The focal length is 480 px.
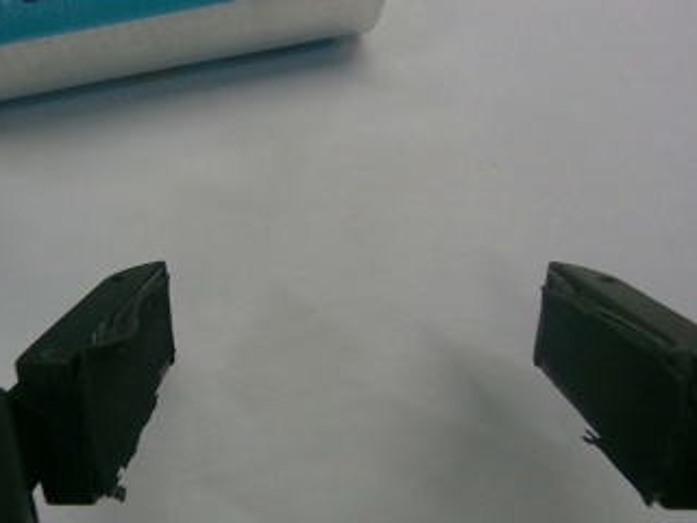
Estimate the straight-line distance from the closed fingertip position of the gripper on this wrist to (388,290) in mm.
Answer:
19

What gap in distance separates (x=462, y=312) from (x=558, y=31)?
0.128 meters

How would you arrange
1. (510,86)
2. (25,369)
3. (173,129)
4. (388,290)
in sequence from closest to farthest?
1. (25,369)
2. (388,290)
3. (173,129)
4. (510,86)

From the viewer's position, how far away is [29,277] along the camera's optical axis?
0.122 meters

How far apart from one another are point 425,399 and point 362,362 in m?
0.017

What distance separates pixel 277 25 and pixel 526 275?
109 millimetres

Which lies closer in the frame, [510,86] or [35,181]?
[35,181]

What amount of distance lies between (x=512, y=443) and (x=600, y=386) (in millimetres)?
41

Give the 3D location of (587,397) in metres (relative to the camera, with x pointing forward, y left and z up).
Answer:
(0.083, -0.040, -0.023)

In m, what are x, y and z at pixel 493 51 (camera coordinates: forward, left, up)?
(0.178, -0.053, 0.078)

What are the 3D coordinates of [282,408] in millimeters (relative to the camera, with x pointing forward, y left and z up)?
(112, 16, -35)

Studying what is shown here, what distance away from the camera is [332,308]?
0.411ft

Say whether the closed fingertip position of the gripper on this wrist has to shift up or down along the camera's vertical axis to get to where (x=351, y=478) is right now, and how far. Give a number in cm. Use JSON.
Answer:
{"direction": "down", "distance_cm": 4.2}

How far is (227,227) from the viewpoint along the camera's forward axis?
0.134 meters

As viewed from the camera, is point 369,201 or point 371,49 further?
point 371,49

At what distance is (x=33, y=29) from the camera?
127 mm

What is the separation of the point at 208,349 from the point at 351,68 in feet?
0.362

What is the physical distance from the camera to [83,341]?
2.47 inches

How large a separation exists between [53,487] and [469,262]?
109 mm

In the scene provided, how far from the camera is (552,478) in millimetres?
110

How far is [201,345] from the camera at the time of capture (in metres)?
0.118

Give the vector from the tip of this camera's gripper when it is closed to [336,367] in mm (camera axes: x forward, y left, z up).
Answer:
(5, 3, -20)

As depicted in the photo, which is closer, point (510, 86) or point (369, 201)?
point (369, 201)

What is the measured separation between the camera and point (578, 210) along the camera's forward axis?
147 mm

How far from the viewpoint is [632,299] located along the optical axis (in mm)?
79

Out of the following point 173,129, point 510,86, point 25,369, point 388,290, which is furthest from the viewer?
point 510,86

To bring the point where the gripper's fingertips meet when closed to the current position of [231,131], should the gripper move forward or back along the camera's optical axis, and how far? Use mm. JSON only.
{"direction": "forward", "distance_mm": 38}
